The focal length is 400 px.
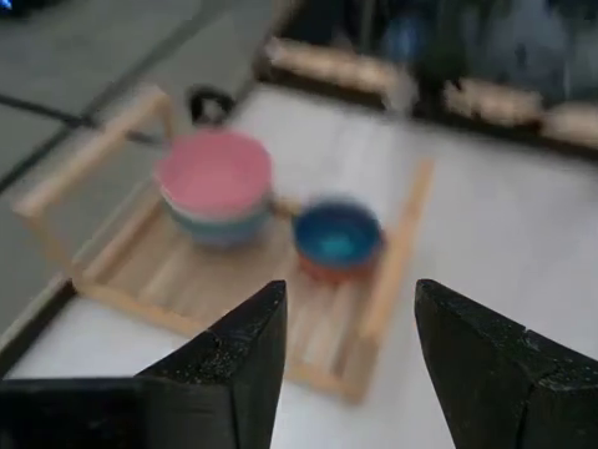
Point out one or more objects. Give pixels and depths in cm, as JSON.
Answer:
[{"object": "shelf", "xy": [162, 270], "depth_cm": 57.3}, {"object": "pink bowl", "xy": [213, 175], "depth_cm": 57.4}]

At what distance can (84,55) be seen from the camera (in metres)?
2.755

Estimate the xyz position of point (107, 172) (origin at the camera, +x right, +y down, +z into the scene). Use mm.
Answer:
(-937, -253, 2013)

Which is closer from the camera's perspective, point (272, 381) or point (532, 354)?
point (532, 354)

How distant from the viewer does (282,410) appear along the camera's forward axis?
46.4 cm

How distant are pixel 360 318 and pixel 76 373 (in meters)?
0.356

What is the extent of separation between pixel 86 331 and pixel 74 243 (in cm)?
136.9

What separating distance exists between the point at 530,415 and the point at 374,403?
0.454 meters

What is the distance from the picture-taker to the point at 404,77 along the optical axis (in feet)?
2.919

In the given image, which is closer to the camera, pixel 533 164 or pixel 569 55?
pixel 533 164

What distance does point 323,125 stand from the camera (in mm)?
808

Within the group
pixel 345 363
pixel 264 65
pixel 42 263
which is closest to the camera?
pixel 345 363

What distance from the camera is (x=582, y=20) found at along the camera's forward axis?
222.3cm

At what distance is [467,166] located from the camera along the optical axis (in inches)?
29.00

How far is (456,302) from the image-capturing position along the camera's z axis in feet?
0.288

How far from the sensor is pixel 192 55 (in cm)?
279.2

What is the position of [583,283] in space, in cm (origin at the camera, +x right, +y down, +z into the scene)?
(42.2, 8.8, 57.5)

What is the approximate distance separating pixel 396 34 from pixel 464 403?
3007 millimetres
